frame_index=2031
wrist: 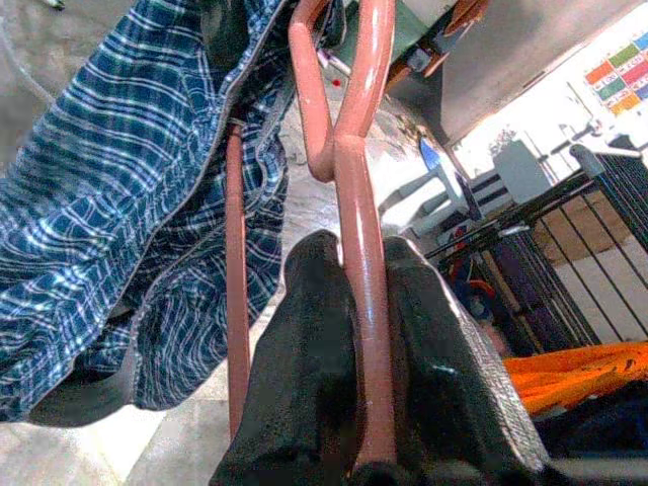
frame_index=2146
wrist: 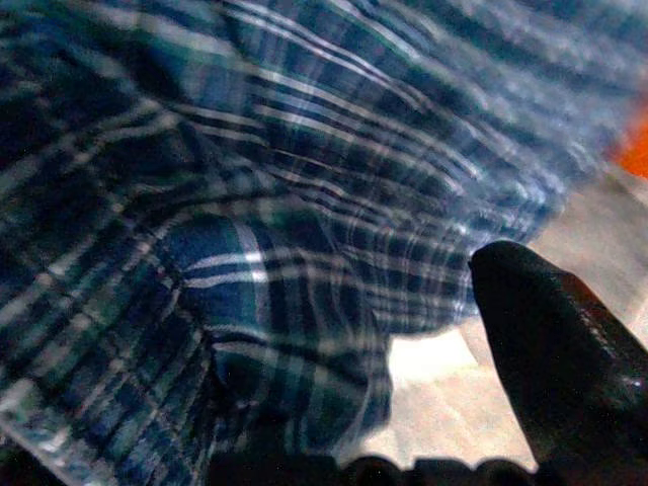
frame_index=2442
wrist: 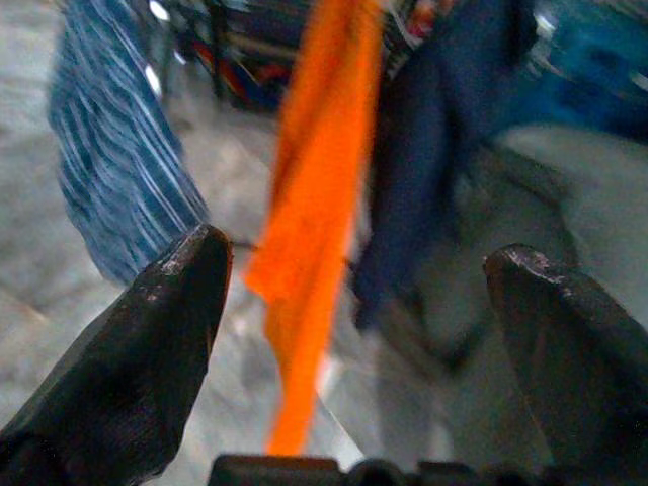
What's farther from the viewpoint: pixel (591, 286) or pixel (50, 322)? Pixel (50, 322), by depth.
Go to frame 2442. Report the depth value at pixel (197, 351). Pixel (197, 351) sits about 8.4 cm away.
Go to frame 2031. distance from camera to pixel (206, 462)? Looks like 85.0 cm.
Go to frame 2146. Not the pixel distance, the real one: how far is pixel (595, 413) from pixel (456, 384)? Around 72.2 cm, point to point.
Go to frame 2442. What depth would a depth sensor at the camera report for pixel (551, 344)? Maybe 7.8 cm.
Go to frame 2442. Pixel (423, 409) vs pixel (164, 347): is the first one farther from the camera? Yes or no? Yes
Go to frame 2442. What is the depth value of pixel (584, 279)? Roughly 7.8 cm.
